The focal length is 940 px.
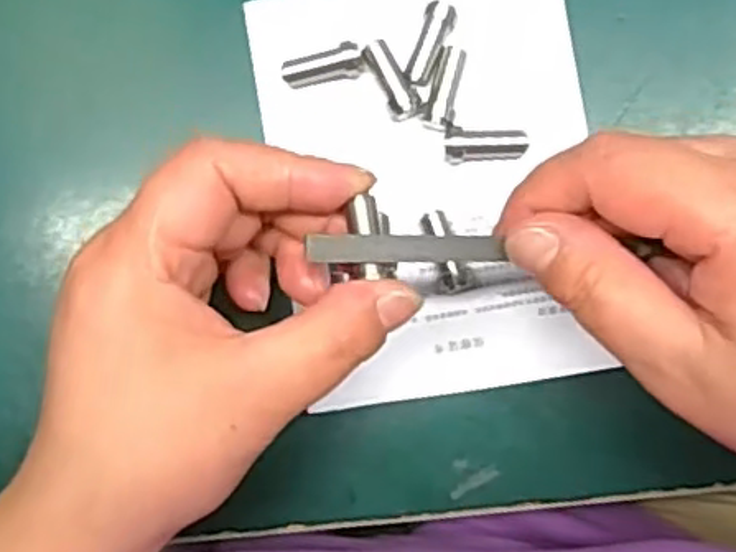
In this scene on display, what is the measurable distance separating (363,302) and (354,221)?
2.2cm

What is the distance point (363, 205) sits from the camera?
24.6 cm

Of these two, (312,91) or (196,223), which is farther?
(312,91)

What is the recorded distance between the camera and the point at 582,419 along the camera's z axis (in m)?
0.305

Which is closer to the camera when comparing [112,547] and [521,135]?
[112,547]

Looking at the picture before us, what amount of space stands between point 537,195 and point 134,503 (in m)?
0.128

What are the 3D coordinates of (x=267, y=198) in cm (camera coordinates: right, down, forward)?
(-2.6, -2.0, 23.8)

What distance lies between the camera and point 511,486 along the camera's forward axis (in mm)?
306

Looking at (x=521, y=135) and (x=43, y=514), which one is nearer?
(x=43, y=514)

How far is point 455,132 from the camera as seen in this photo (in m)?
0.302

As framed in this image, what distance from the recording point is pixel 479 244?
0.806ft

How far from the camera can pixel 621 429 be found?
304 millimetres

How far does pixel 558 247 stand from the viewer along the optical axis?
23.6 cm

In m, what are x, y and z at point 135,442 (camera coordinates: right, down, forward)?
(-0.056, 0.040, 0.226)

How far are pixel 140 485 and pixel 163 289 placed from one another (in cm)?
4.8

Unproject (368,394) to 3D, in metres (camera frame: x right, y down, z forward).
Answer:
(0.000, 0.038, 0.306)

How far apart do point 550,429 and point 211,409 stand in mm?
125

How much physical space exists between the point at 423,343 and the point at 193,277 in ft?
0.317

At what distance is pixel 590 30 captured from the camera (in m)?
0.312

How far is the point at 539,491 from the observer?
1.002ft

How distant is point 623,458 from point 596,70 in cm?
12.7
